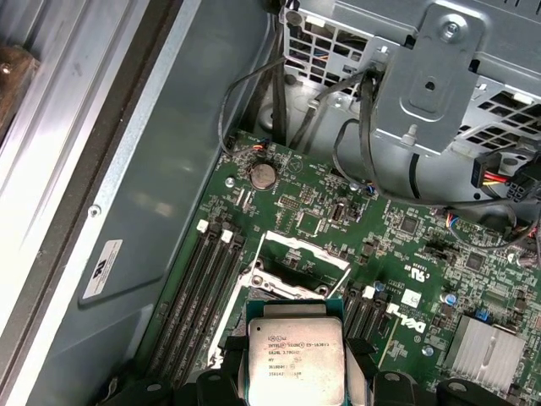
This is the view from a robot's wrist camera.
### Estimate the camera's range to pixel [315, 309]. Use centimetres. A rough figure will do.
approx. 15 cm

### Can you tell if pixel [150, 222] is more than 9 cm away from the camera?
yes

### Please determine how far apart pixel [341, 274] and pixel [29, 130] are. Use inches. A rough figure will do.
approx. 12 in

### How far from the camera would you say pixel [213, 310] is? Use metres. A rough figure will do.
approx. 0.27 m

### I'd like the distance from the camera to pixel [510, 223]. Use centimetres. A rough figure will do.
approx. 26 cm

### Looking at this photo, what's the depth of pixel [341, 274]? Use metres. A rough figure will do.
approx. 0.27 m

